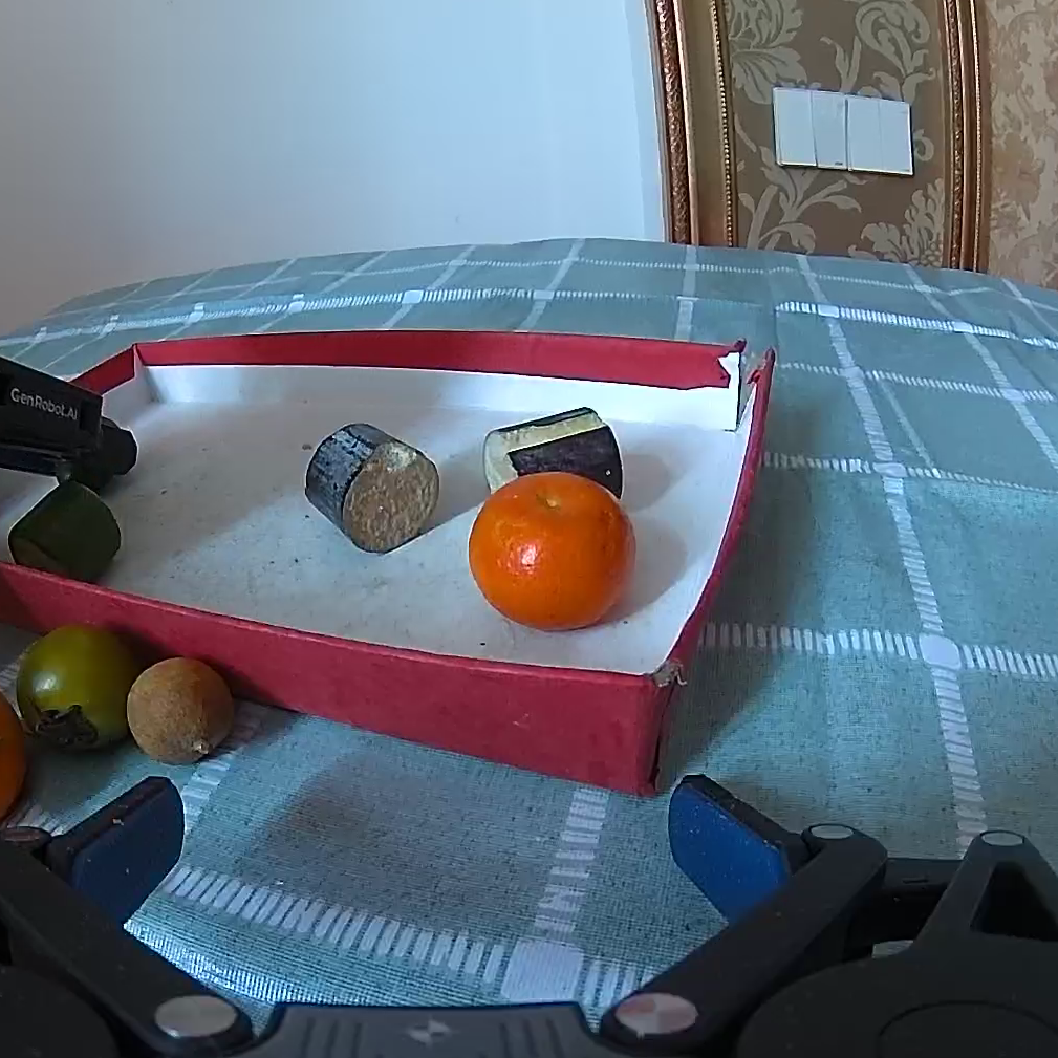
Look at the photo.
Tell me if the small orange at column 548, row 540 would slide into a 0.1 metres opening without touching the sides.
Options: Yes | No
Yes
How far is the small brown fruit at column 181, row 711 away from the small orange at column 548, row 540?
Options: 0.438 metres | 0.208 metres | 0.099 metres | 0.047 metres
0.099 metres
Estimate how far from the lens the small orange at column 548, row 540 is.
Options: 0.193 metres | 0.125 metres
0.193 metres
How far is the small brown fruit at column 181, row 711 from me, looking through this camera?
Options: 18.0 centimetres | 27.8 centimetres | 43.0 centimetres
18.0 centimetres
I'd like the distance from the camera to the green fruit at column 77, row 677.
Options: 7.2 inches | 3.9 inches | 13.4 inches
7.2 inches
